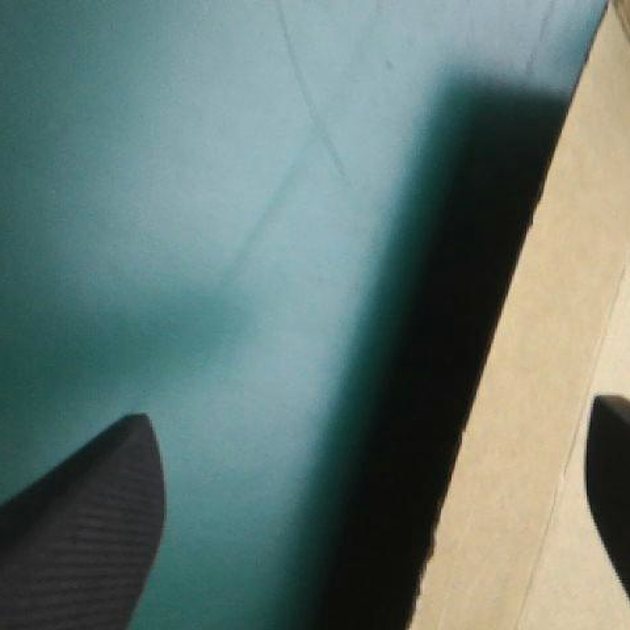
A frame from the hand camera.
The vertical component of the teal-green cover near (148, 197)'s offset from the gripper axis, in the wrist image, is 0.03 m up.
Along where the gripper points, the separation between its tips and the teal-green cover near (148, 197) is 0.09 m.
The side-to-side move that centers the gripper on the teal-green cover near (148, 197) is 0.06 m left.
